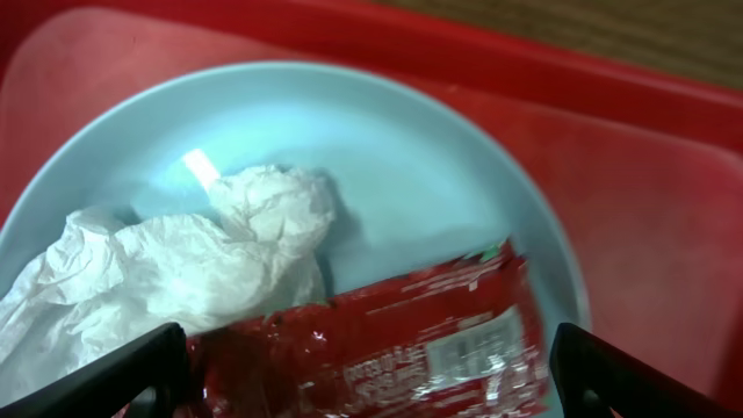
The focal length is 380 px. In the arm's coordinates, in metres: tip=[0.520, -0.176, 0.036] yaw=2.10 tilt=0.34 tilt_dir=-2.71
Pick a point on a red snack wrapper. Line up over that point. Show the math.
Red snack wrapper: pixel (419, 346)
Where the gripper would land: (368, 331)
Offset right in the picture ≈ 0.014 m
Offset up in the picture ≈ -0.005 m
Picture right, in the arm's axes = (cos(yaw), sin(yaw)) = (cos(2.10), sin(2.10)) = (-0.505, 0.863)
Picture up, in the arm's axes = (-sin(yaw), cos(yaw)) = (-0.863, -0.505)
Move = offset right × picture right + offset up × picture up = 0.014 × (-0.505, 0.863) + (-0.005) × (-0.863, -0.505) = (-0.003, 0.015) m
New position = tip + move = (0.520, -0.176) + (-0.003, 0.015) = (0.517, -0.161) m
Distance to move = √((-0.003)² + 0.015²) = 0.015 m
Lined up before moving (within 0.02 m)? 0.015 < 0.02, so yes
